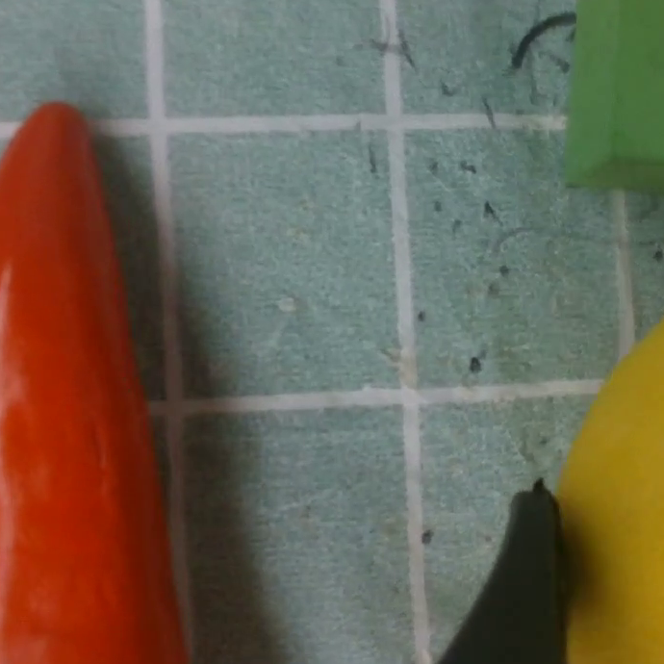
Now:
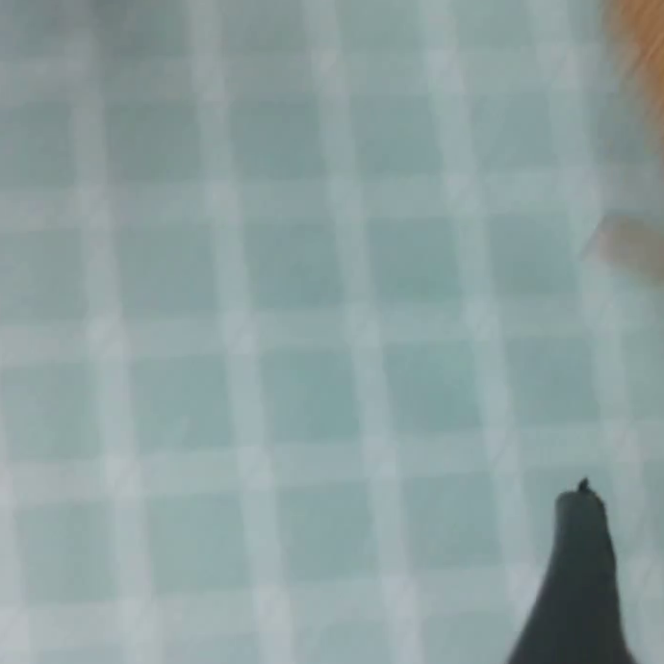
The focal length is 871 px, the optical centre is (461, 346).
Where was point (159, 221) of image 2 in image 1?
out of view
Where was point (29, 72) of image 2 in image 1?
out of view
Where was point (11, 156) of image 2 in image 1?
out of view
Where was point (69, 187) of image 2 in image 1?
out of view
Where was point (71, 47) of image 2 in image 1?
out of view
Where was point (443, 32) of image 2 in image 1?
out of view
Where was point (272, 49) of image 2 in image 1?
out of view
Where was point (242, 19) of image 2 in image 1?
out of view
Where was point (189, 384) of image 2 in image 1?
out of view
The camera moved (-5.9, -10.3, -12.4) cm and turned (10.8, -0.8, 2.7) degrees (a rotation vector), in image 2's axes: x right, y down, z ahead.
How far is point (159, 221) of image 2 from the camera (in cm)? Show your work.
Match in image 1: out of view, so can't triangulate
Estimated depth ≈ 29.6 cm
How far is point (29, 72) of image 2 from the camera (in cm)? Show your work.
Match in image 1: out of view, so can't triangulate
Estimated depth ≈ 30.4 cm
